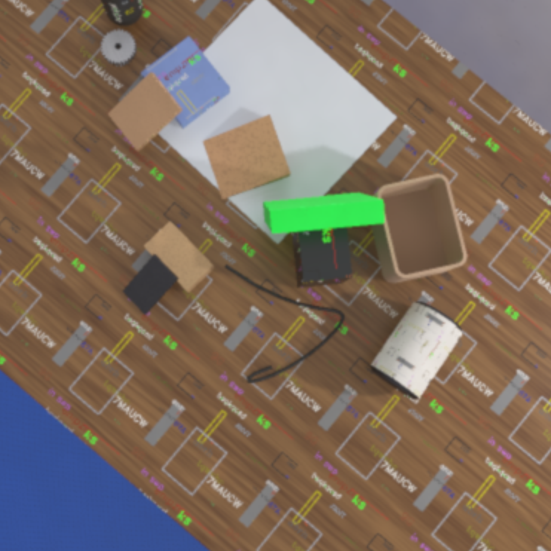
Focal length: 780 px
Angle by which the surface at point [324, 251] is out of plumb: 90 degrees
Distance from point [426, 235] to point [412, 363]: 190 mm
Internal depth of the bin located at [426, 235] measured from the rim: 80 mm
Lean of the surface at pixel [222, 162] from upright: 78 degrees
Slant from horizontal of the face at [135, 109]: 20 degrees
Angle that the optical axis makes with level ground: 84 degrees
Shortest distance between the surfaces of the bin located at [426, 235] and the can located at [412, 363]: 31 mm
